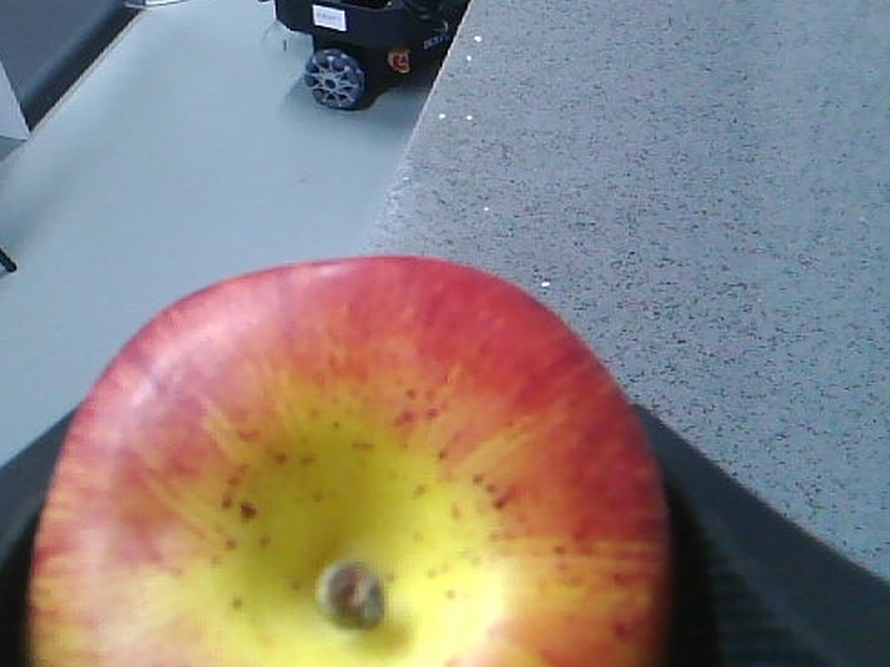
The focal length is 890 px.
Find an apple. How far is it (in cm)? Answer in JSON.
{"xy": [350, 470], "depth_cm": 8.5}
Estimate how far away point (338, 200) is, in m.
1.952
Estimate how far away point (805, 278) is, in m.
0.589
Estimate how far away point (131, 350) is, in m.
0.095
